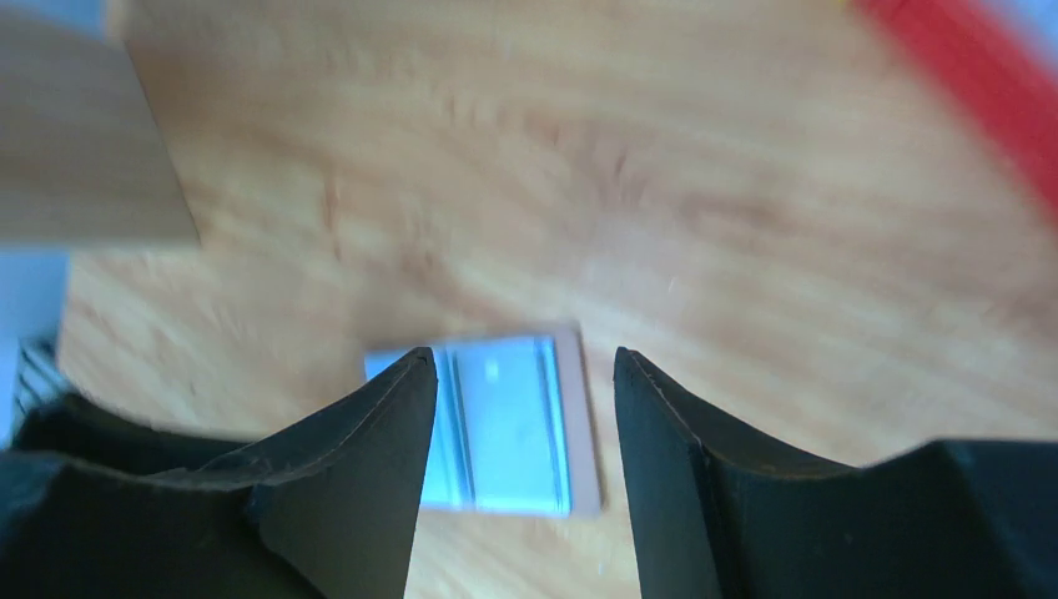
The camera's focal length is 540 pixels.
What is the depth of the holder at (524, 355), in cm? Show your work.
Actual size: about 10.2 cm
Edge pixels: (511, 335), (511, 513)
Size in the image = 513 - 335 = 178 px
Depth = focal length * actual size / size in the image = 540 * 10.2 / 178 = 30.9 cm
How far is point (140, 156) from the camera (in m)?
0.428
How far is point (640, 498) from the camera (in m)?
0.110
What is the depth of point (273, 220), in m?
0.395
